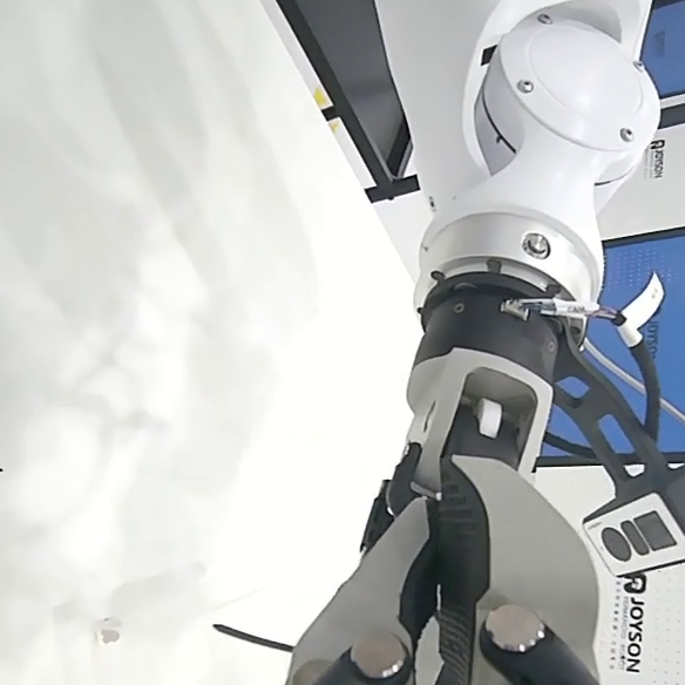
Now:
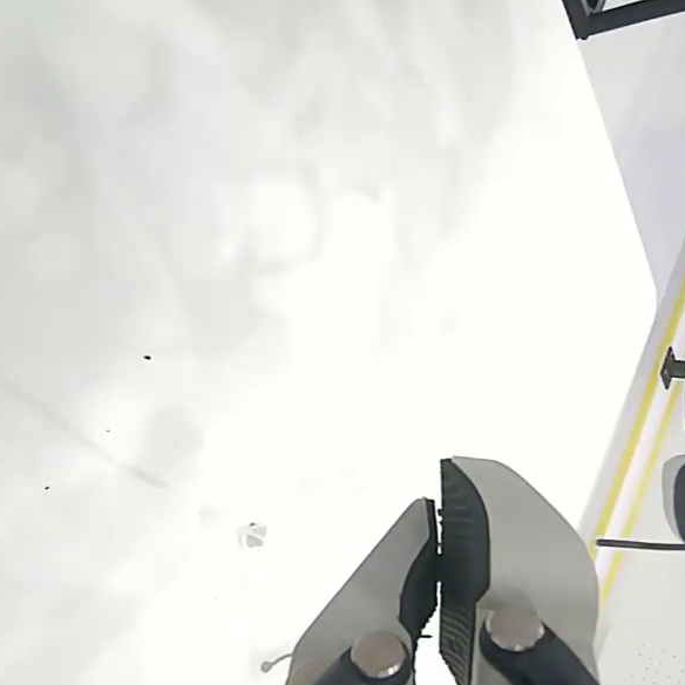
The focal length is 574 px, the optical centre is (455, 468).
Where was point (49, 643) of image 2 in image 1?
out of view
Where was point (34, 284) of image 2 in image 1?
out of view
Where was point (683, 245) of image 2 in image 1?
hidden
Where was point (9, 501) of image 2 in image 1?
out of view
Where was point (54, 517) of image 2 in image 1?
out of view
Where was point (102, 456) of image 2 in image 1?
out of view
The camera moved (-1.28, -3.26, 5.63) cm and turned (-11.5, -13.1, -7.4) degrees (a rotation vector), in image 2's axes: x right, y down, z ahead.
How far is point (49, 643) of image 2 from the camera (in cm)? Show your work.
In image 1: out of view, so can't triangulate
Estimated depth ≈ 21.6 cm
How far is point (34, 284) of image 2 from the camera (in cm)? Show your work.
In image 1: out of view, so can't triangulate
Estimated depth ≈ 18.5 cm
